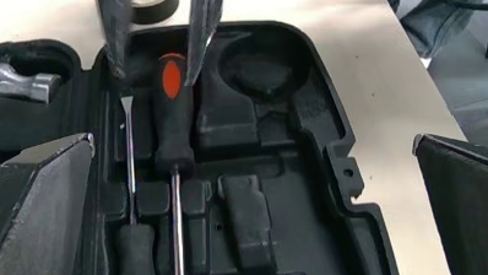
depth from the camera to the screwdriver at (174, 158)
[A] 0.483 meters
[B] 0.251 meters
[B]
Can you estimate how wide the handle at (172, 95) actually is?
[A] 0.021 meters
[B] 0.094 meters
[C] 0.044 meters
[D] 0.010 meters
[A]
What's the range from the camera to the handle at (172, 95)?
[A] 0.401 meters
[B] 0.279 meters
[B]
